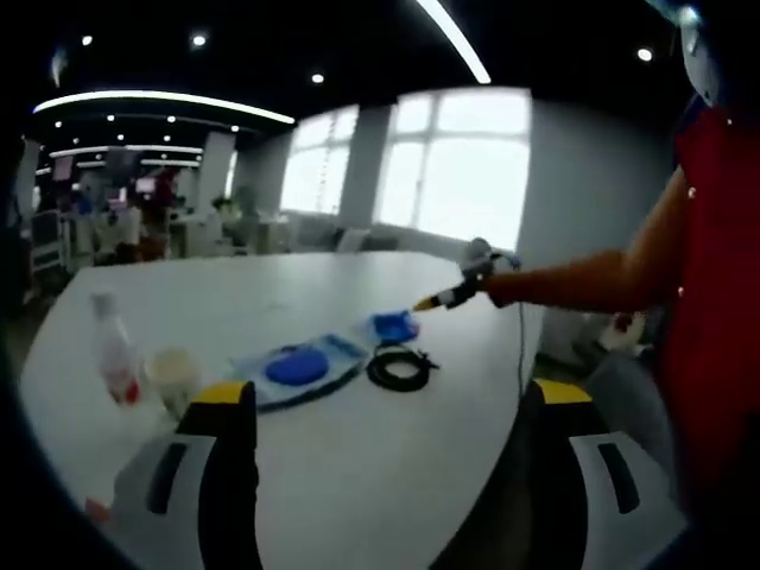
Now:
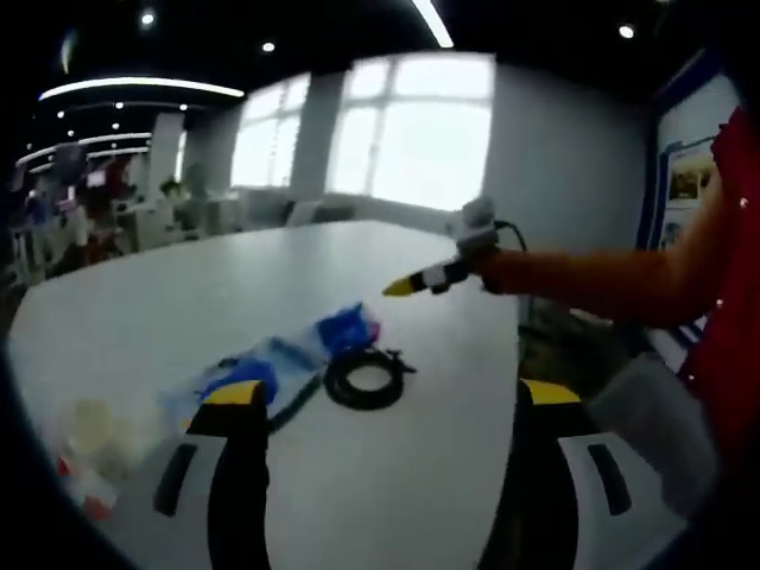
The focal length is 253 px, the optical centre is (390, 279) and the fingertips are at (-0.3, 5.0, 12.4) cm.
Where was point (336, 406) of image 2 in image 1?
[374, 386]
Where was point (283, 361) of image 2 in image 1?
[333, 350]
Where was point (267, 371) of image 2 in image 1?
[321, 356]
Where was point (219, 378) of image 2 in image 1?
[276, 360]
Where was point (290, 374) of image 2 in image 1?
[338, 360]
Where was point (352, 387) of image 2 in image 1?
[387, 373]
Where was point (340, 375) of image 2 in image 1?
[378, 364]
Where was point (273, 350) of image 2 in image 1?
[326, 342]
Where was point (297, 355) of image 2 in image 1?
[346, 346]
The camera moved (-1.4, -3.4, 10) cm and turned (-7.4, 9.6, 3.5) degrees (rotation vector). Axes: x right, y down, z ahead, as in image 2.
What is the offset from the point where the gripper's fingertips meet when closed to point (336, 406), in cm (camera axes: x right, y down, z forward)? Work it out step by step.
In image 1: (374, 386)
Lens distortion: too large to triangulate
Depth ≈ 27.5 cm
Right of the camera ≈ -6.5 cm
Down from the camera ≈ 15.5 cm
From the fingertips = (right, down, depth) - fingertips = (-6.5, 15.5, 27.5) - (-0.3, 5.0, 12.4) = (-6.2, 10.5, 15.1) cm
Between the fingers? no
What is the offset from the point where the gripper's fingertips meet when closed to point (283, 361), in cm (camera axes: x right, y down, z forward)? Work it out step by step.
In image 1: (333, 350)
Lens distortion: too large to triangulate
Depth ≈ 31.3 cm
Right of the camera ≈ -14.7 cm
Down from the camera ≈ 11.4 cm
From the fingertips = (right, down, depth) - fingertips = (-14.7, 11.4, 31.3) - (-0.3, 5.0, 12.4) = (-14.4, 6.4, 18.9) cm
Between the fingers? no
